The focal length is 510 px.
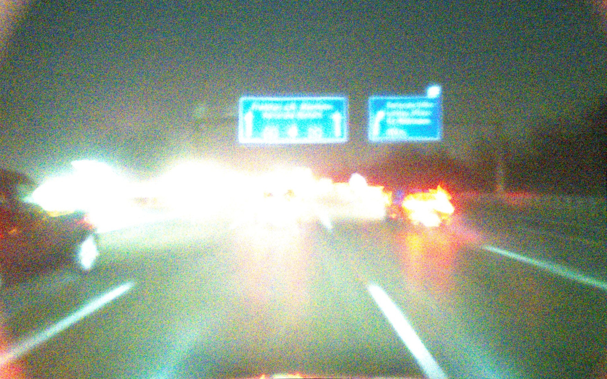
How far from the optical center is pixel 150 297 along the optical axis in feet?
22.8

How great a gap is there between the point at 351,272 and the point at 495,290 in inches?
99.3

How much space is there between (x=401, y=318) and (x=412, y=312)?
0.37 m

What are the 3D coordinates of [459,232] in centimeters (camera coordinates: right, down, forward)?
(507, 149, 1711)

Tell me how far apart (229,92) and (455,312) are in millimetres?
38996

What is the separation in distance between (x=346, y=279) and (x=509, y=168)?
37.9 meters

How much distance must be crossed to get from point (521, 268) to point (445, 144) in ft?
116

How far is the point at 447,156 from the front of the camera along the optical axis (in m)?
43.8

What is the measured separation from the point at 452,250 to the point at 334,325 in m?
7.92

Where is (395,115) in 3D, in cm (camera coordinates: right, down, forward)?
(743, -582, 4387)

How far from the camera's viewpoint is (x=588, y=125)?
122 feet

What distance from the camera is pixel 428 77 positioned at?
43769 millimetres

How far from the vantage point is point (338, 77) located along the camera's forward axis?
142 ft

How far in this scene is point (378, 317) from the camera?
20.0 feet

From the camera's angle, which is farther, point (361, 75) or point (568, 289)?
point (361, 75)

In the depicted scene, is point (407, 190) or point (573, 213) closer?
point (573, 213)

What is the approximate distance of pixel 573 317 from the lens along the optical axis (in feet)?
20.5

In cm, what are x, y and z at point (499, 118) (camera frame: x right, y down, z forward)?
(1661, -566, 4435)

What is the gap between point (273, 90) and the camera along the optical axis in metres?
43.6

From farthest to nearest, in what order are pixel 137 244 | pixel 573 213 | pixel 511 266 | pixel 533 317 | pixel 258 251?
pixel 573 213, pixel 137 244, pixel 258 251, pixel 511 266, pixel 533 317

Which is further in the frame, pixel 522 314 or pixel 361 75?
pixel 361 75

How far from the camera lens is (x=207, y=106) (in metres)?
43.2

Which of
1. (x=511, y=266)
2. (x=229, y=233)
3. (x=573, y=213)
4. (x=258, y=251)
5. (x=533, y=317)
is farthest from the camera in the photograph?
(x=573, y=213)
